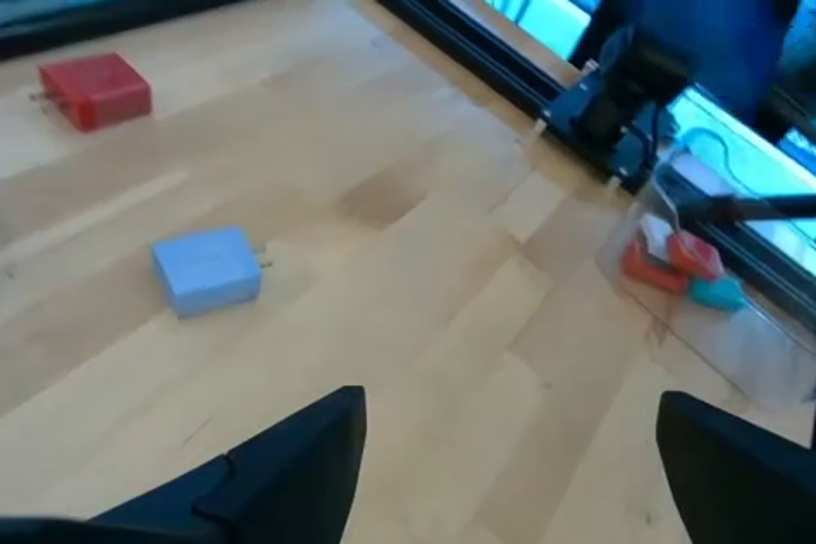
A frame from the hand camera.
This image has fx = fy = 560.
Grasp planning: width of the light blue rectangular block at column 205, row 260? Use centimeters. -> Around 6 cm.
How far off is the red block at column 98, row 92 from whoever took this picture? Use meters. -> Around 0.40 m.
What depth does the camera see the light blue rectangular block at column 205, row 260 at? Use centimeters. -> Around 36 cm.
